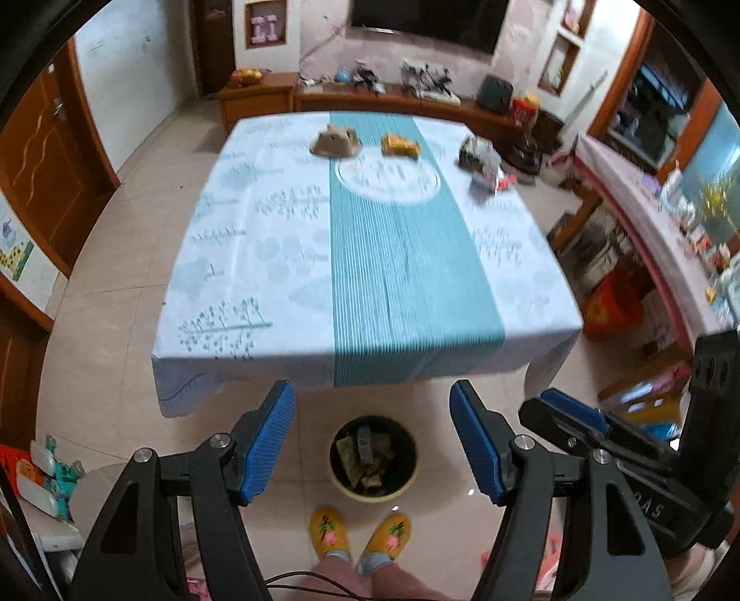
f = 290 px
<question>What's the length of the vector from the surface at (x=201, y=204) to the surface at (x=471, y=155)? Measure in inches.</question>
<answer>21.2 inches.</answer>
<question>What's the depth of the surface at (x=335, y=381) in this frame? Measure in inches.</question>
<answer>15.6 inches.</answer>
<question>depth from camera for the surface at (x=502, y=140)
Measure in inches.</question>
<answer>68.0 inches.</answer>
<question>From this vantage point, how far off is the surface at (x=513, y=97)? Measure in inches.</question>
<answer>60.6 inches.</answer>
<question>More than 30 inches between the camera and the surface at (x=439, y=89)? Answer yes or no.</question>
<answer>Yes.</answer>
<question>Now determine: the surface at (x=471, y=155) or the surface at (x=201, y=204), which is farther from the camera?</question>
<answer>The surface at (x=471, y=155).</answer>
